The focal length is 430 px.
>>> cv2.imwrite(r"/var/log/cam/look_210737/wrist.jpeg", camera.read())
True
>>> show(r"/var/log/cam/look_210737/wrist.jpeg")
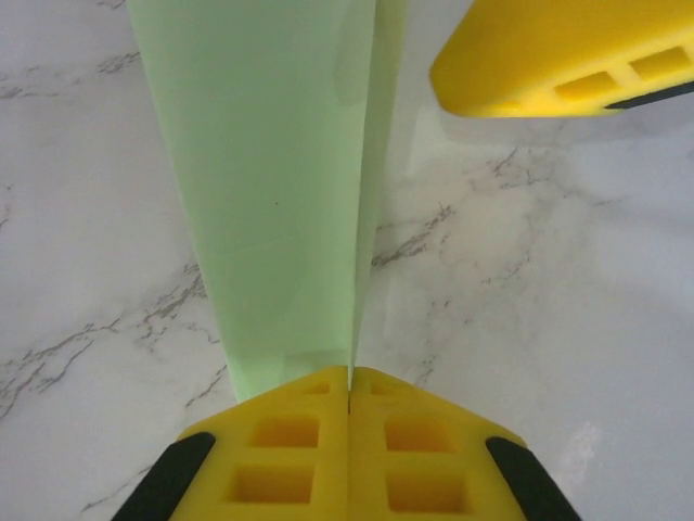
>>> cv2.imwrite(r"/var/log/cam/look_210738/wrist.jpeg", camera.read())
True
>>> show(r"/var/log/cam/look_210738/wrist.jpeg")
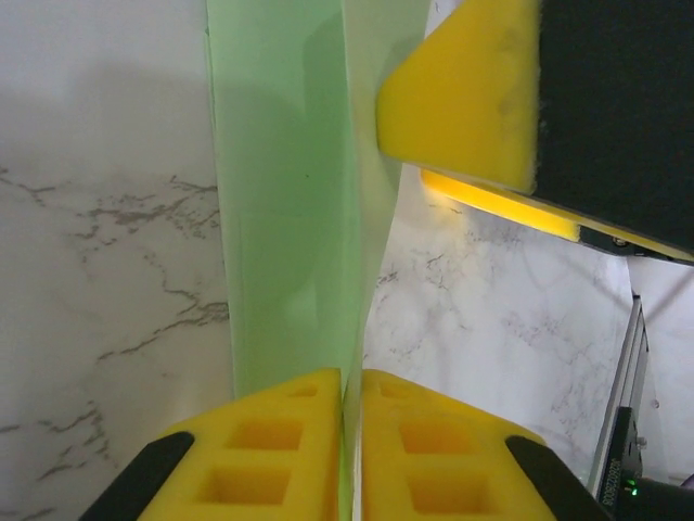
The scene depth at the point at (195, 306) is 3.2 inches.
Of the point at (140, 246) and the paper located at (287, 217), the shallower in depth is the point at (140, 246).
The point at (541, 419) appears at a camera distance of 8.9 inches.
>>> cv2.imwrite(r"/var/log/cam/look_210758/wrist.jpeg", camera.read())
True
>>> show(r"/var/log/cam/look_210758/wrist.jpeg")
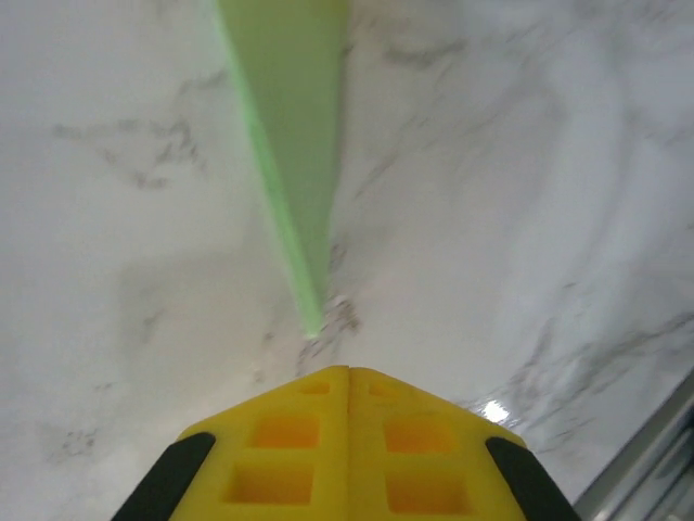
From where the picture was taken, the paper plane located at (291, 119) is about 4.3 inches away.
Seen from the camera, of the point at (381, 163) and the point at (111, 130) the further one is the point at (381, 163).
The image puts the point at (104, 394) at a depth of 3.9 inches.
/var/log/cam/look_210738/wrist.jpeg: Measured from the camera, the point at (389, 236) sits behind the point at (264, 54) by 1.5 inches.
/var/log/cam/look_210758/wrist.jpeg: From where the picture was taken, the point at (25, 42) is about 3.3 inches away.
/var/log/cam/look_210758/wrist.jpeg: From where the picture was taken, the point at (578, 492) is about 7.9 inches away.
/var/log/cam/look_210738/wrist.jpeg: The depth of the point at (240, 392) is 3.4 inches.
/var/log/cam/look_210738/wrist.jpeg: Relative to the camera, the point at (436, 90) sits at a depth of 2.9 inches.
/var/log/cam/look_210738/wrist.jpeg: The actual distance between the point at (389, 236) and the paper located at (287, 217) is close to 1.8 inches.
